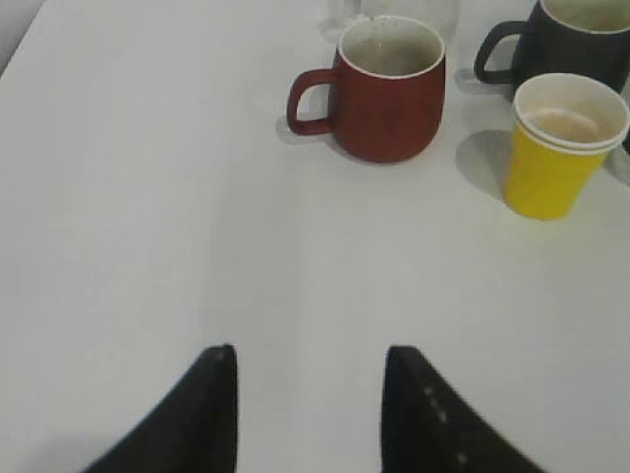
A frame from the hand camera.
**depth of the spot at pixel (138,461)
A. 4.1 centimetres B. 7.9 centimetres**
B

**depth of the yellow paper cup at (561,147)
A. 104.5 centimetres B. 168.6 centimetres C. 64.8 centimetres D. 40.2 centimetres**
D

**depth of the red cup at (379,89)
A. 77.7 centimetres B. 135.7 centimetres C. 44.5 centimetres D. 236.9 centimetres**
C

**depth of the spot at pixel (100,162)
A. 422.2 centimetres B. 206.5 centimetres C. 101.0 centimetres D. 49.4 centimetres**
D

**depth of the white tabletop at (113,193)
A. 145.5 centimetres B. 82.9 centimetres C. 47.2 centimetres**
C

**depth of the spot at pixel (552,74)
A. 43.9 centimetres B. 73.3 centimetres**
A

